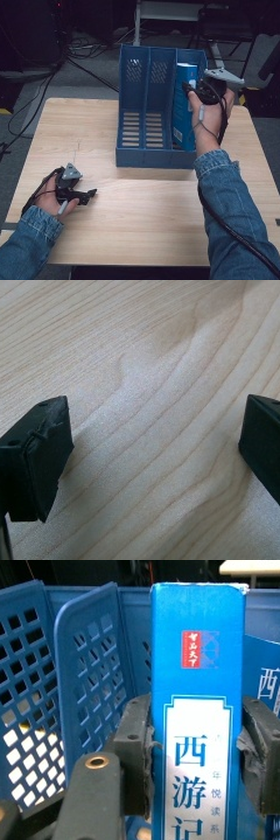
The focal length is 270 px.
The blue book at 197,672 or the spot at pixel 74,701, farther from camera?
spot at pixel 74,701
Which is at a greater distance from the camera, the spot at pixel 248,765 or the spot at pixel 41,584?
spot at pixel 41,584
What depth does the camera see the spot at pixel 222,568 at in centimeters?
125.1
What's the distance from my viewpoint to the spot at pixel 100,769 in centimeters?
6.8
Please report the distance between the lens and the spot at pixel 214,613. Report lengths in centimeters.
8.3
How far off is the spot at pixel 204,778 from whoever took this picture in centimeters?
8.7
